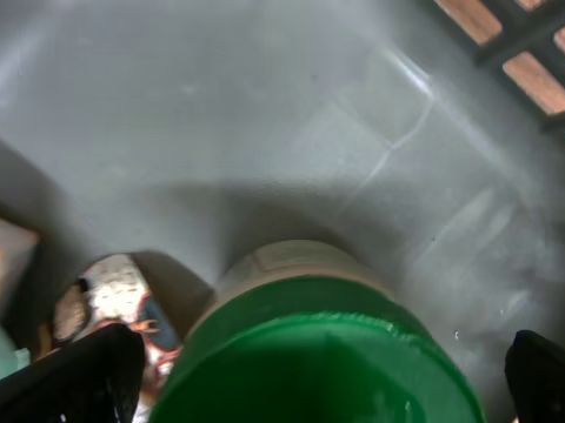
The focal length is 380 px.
the spot at pixel (x=277, y=240) observed depth (inches) ... 5.9
distance between the spot at pixel (x=234, y=176) and the spot at pixel (x=499, y=76) (inches) ... 4.1
real distance the spot at pixel (x=31, y=84) to the spot at pixel (x=225, y=79) (inches) ... 2.7
closest to lens, the spot at pixel (x=372, y=375) or the spot at pixel (x=234, y=176) ... spot at pixel (x=372, y=375)
the spot at pixel (x=499, y=76) z-depth (inches) ... 5.1
distance camera to the spot at pixel (x=225, y=79) (inches) ... 5.7
